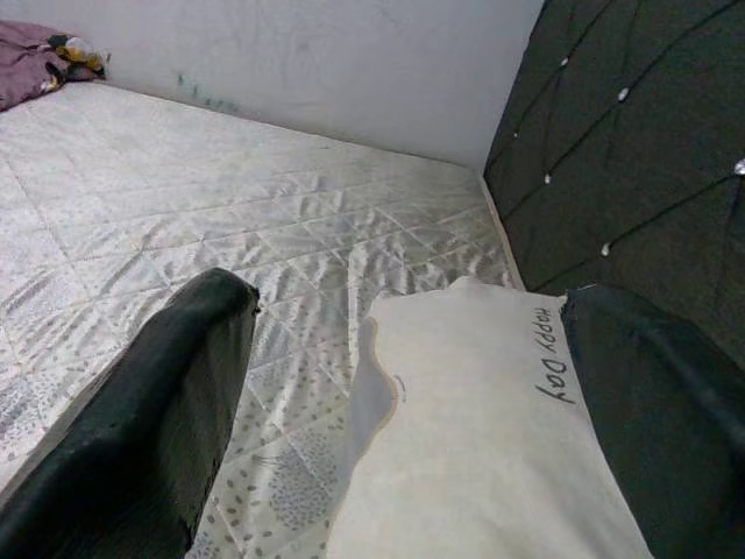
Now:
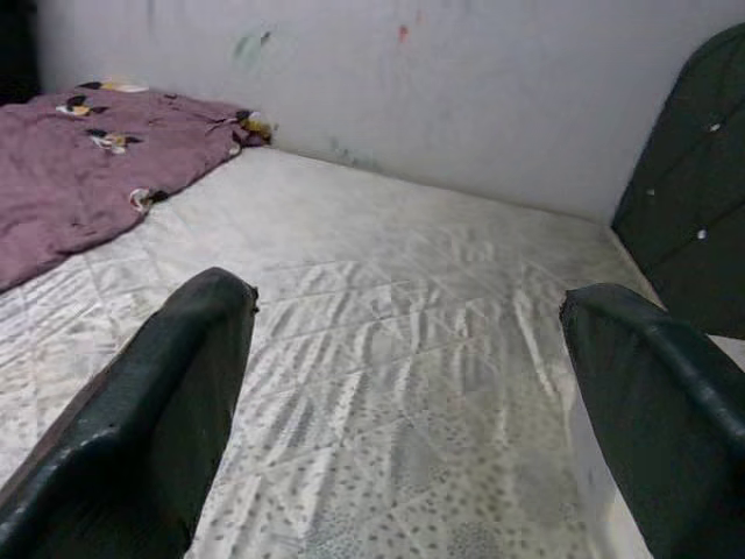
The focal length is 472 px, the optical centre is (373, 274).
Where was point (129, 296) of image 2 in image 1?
out of view
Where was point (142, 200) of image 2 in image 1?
out of view
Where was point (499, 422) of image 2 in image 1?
[280, 401]
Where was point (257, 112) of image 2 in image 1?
[78, 38]
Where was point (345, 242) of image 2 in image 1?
[159, 194]
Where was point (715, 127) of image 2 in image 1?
[564, 62]
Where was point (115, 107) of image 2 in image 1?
out of view
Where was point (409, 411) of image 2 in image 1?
hidden
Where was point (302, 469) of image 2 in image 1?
out of view
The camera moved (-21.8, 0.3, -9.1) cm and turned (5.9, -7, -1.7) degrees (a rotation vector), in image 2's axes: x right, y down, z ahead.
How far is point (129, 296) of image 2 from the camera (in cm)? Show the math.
Match in image 1: out of view, so can't triangulate
Depth ~ 72.4 cm
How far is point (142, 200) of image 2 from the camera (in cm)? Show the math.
Match in image 1: out of view, so can't triangulate
Depth ~ 96.4 cm
